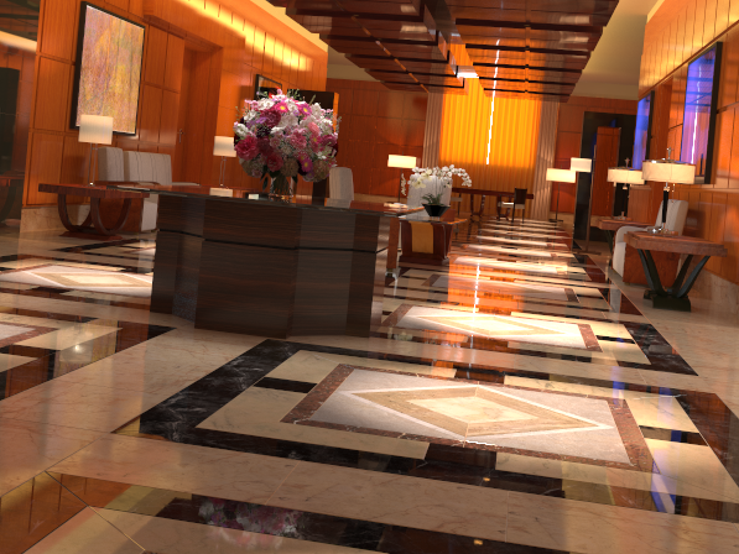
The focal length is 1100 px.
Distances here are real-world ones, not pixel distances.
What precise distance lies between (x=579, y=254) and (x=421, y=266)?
5.66 m

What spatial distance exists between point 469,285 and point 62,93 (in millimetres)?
5055

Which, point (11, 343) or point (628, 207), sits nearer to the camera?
point (11, 343)

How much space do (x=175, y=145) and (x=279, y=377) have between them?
12688 mm

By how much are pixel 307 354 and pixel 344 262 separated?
2.78 ft

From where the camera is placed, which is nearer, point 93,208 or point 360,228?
point 360,228

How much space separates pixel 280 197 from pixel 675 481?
10.9 ft

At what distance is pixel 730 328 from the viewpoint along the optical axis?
28.3 feet

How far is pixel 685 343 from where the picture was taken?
7485 mm

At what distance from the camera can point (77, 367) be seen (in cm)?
467

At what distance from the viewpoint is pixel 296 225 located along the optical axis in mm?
5921

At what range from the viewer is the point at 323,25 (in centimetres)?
1768

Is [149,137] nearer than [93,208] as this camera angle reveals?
No

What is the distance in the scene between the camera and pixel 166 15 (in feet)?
47.3

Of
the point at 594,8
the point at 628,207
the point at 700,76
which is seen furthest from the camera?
the point at 628,207

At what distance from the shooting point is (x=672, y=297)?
31.9 ft

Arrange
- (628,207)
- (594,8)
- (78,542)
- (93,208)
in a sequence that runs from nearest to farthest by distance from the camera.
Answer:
1. (78,542)
2. (93,208)
3. (594,8)
4. (628,207)

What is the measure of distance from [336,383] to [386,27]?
1325 centimetres

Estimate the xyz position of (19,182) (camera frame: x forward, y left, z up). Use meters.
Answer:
(10.91, 3.55, 0.95)

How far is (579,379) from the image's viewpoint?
5670 mm

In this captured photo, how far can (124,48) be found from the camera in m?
13.3

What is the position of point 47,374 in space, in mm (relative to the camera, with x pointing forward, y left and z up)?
(4488, 1319, -398)

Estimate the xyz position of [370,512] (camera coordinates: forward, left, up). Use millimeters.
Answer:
(3136, -1, -650)
